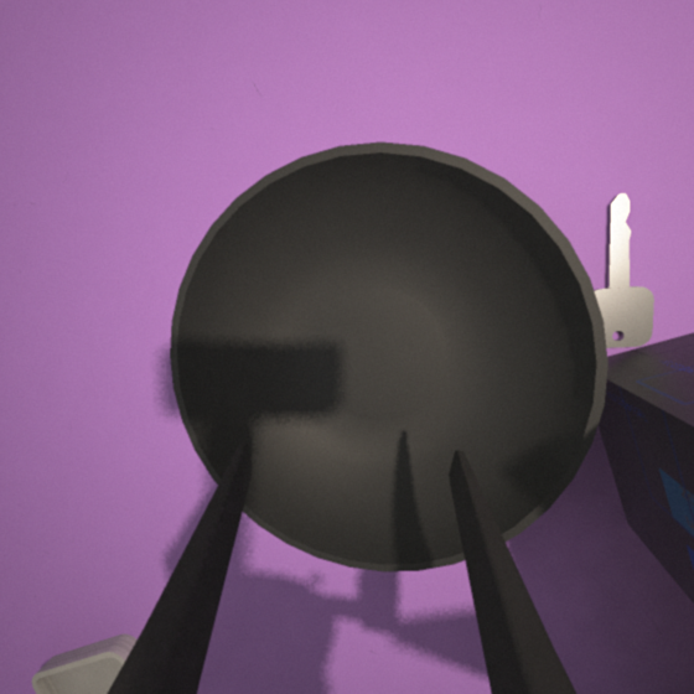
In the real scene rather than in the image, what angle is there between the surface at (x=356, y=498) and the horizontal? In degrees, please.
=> About 50°.
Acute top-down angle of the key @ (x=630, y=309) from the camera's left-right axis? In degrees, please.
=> About 85°.
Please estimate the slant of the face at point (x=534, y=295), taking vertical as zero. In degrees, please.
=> About 40°.
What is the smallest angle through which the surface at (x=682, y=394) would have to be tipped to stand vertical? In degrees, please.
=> About 0°.
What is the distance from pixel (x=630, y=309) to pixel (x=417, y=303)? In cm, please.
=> About 8 centimeters.
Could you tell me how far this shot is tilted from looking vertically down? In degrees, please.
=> About 15°.
